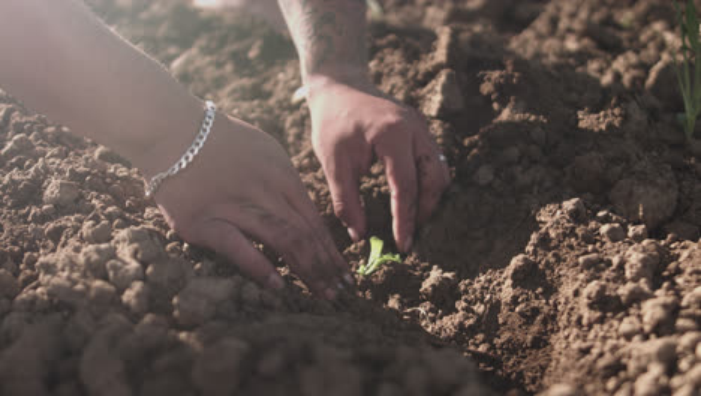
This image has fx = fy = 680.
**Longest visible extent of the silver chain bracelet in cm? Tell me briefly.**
Best guess, 6.8 cm.

